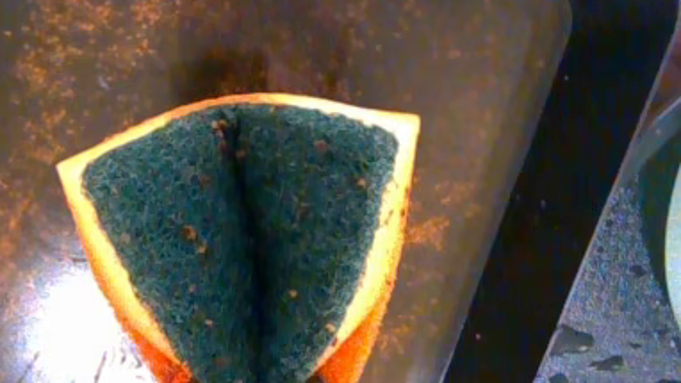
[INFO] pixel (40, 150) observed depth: 164 mm
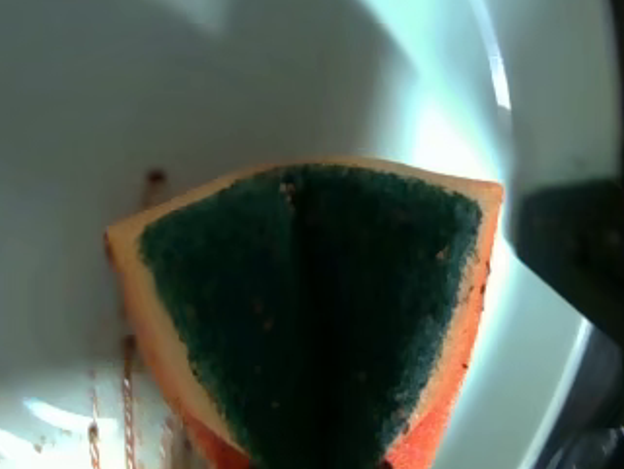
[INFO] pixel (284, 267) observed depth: 74 mm
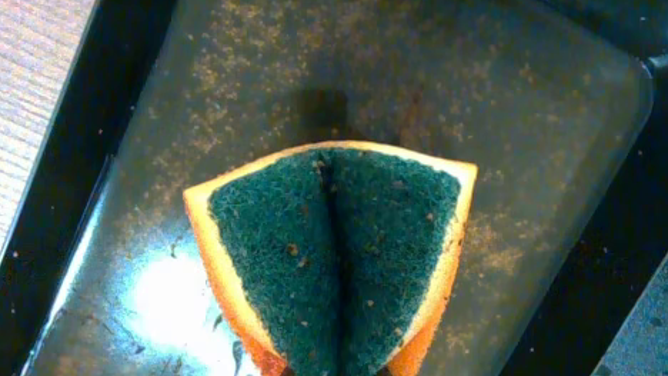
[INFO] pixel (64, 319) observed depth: 174 mm
